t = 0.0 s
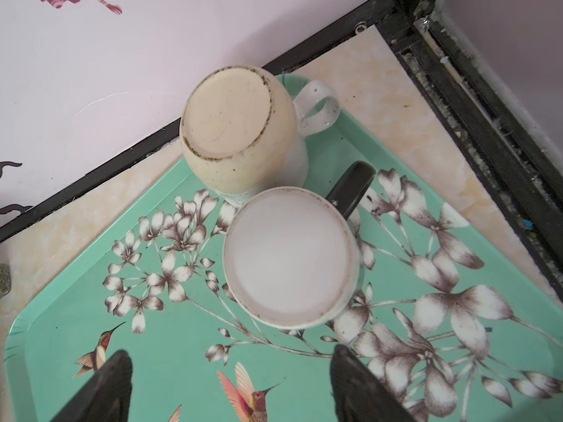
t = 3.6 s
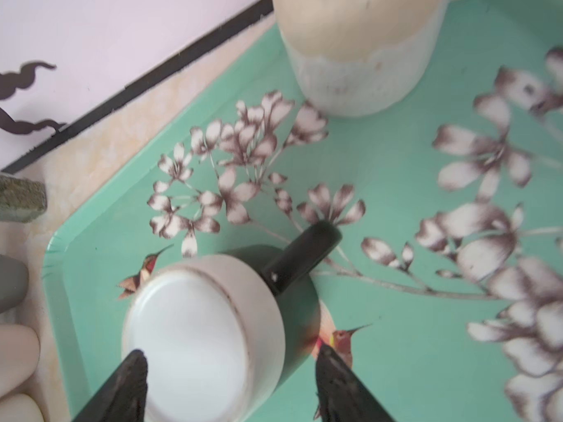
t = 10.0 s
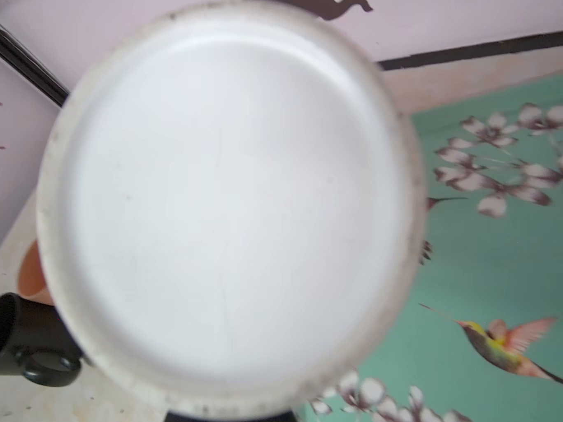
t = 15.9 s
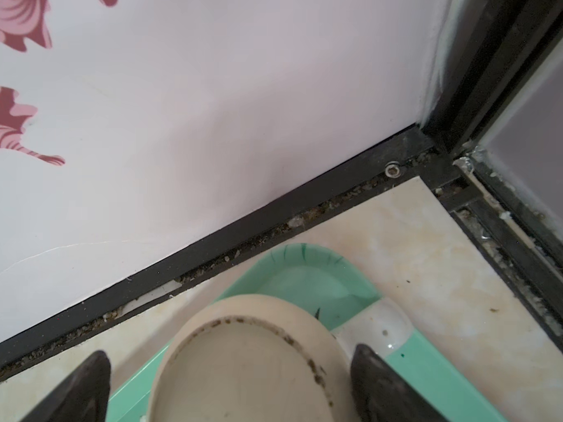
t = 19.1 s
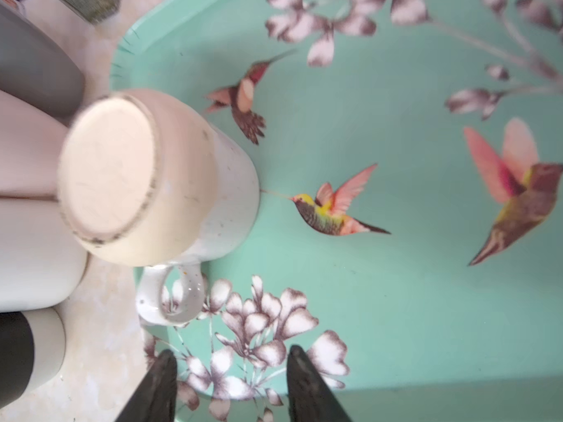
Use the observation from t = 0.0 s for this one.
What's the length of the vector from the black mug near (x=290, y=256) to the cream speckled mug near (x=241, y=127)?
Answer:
0.084 m.
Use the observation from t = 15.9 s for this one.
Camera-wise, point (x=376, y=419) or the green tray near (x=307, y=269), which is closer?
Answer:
Point (x=376, y=419).
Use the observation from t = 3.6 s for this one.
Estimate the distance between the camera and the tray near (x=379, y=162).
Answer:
0.203 m.
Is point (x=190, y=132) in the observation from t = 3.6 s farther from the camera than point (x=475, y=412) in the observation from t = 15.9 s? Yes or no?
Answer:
Yes.
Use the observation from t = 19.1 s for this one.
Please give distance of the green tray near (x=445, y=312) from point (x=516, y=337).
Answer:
0.029 m.
